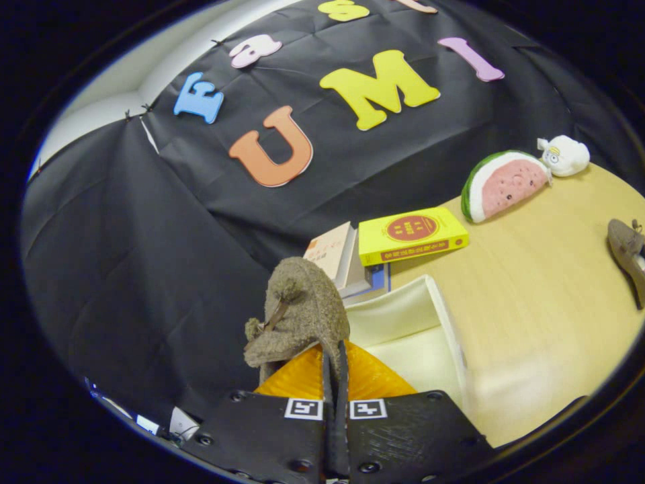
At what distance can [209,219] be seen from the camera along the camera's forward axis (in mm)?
911

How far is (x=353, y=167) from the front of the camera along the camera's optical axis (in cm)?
75.6

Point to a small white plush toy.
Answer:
(564,156)

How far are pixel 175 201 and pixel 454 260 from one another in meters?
1.08

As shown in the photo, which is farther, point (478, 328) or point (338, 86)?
point (338, 86)

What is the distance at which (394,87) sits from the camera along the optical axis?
543mm

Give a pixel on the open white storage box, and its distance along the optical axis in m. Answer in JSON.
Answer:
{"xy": [424, 316], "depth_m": 0.296}

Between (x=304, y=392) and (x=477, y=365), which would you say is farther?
(x=477, y=365)

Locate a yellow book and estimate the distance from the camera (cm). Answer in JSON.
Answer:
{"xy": [411, 235], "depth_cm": 49.5}

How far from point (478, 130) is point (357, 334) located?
87.1cm

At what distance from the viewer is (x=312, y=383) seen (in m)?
0.09

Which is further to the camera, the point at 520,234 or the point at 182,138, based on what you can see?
the point at 182,138

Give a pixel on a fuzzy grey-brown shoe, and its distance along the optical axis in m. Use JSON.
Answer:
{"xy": [300, 312], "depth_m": 0.147}

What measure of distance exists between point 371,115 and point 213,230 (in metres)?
0.85

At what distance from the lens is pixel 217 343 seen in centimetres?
73.3

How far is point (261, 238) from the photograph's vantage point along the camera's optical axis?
1.02 m

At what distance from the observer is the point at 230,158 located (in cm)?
83.2

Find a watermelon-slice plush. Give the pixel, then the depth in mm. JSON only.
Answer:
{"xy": [504, 183], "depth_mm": 377}

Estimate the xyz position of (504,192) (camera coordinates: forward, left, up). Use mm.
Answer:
(385, -451, 148)

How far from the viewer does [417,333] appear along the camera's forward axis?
0.33 m

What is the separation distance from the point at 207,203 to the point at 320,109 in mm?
691

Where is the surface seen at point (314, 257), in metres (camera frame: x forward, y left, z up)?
(0.654, 0.026, -0.054)
